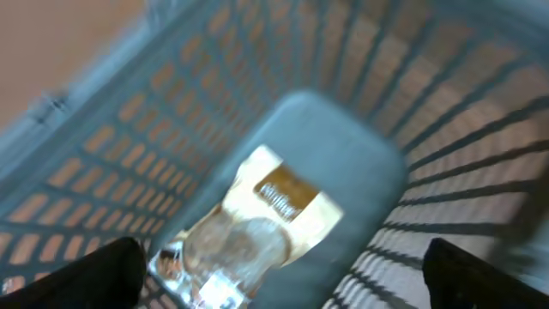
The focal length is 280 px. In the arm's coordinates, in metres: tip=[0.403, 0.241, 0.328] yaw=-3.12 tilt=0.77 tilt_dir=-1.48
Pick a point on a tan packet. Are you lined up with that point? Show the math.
Tan packet: at (258, 224)
Going straight down, the gripper lands at: (287, 247)
Gap right in the image ≈ -0.039 m
Gap up in the image ≈ 0.030 m
Image right, in the arm's axes = (cos(yaw), sin(yaw)) = (cos(-3.12), sin(-3.12)) = (-1.000, -0.022)
Image up, in the arm's axes = (-sin(yaw), cos(yaw)) = (0.022, -1.000)
Move = gap right × image right + gap up × image up = -0.039 × (-1.000, -0.022) + 0.030 × (0.022, -1.000) = (0.040, -0.029) m
New position = tip + move = (0.403, 0.241) + (0.040, -0.029) = (0.443, 0.212) m
Length of the move = √(0.040² + (-0.029)²) = 0.049 m
Lined up (within 0.02 m)? 0.049 ≥ 0.02, so no
